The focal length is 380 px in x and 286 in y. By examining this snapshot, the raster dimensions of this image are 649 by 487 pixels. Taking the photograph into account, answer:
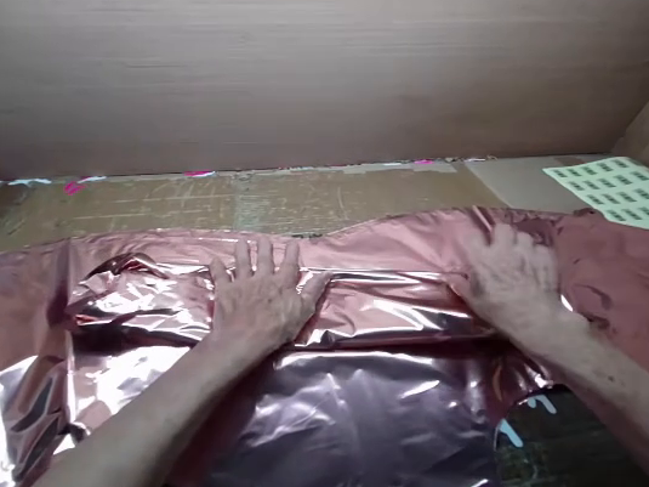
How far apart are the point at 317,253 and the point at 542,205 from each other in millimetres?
775

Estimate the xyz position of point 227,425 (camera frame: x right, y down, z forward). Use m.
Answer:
(-0.072, 0.175, 0.324)

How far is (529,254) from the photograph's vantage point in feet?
1.110

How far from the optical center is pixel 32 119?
19.25 inches

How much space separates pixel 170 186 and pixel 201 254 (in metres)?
0.183

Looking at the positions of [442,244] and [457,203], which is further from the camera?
[457,203]

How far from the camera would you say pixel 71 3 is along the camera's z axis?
374 mm

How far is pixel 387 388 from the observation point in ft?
1.152

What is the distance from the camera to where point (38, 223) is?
1.644 feet

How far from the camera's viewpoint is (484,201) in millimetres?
545

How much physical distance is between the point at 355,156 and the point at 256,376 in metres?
0.441

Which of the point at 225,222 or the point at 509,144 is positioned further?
the point at 509,144

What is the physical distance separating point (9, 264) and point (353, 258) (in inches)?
15.27

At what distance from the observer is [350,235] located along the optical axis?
1.602 ft

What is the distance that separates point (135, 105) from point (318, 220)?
321mm

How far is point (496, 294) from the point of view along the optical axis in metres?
0.312

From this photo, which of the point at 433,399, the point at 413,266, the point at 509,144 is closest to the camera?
the point at 433,399

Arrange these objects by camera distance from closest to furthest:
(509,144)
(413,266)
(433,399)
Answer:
(433,399) < (413,266) < (509,144)

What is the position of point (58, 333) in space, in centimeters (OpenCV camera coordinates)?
(-23.9, 10.4, 37.3)

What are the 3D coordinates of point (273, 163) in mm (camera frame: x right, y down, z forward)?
(-83, -173, 606)

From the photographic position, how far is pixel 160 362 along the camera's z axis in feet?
1.201

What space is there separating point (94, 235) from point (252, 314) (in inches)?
10.58
